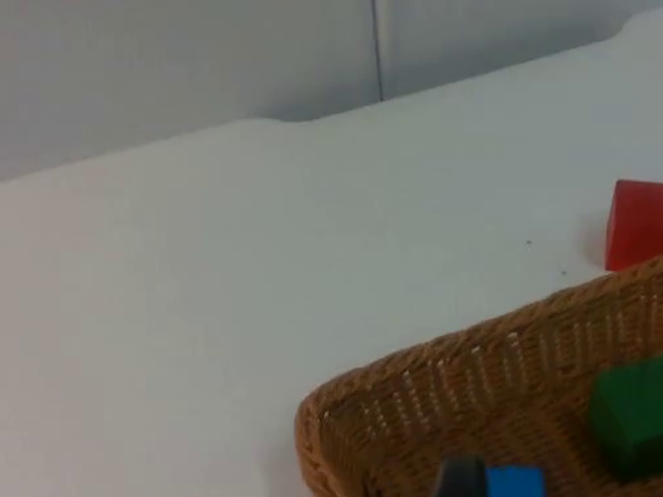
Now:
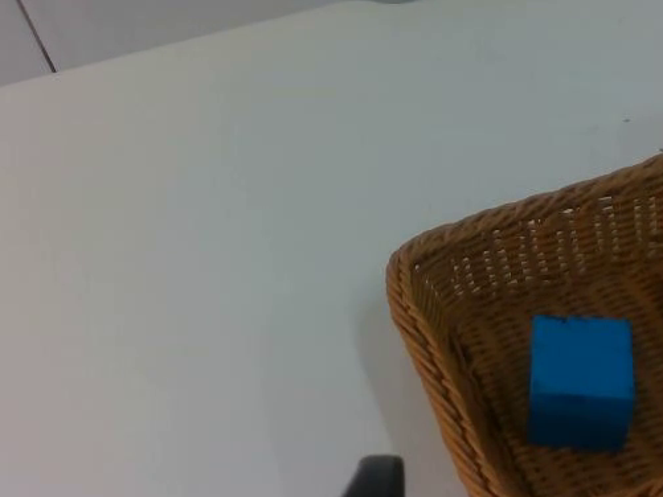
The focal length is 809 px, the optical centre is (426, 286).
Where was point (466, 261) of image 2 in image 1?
[377, 403]
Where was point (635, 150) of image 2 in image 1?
[538, 273]
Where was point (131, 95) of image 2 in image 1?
[23, 223]
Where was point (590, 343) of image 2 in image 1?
[505, 494]
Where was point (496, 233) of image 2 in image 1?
[406, 374]
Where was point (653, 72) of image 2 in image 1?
[550, 193]
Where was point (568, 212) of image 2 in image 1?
[476, 350]
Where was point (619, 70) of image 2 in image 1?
[519, 192]
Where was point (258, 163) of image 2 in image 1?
[159, 294]
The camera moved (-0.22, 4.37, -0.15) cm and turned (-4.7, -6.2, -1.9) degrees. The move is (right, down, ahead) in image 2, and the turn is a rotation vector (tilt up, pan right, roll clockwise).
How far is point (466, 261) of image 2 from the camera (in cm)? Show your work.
In image 1: (377, 403)
Lens distortion: small
Without the rotation = (377, 403) rotated by (4.7, 6.2, 1.9) degrees = (462, 336)
Disparity in y = 336 − 261 = 75 px
Pixels from centre = 336 − 286 = 50 px
Depth = (focal length × move down − pixels from centre × move ahead) / disparity = (809 × 4.37 − 50 × (-0.15)) / 75 = (3535.33 − (-7.5)) / 75 = 3542.83 / 75 = 47.2 cm
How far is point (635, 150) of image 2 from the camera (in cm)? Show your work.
In image 1: (538, 273)
Lens distortion: small
Without the rotation = (538, 273) rotated by (4.7, 6.2, 1.9) degrees = (631, 211)
Disparity in y = 211 − 150 = 61 px
Pixels from centre = 211 − 286 = -75 px
Depth = (focal length × move down − pixels from centre × move ahead) / disparity = (809 × 4.37 − (-75) × (-0.15)) / 61 = (3535.33 − 11.25) / 61 = 3524.08 / 61 = 57.8 cm
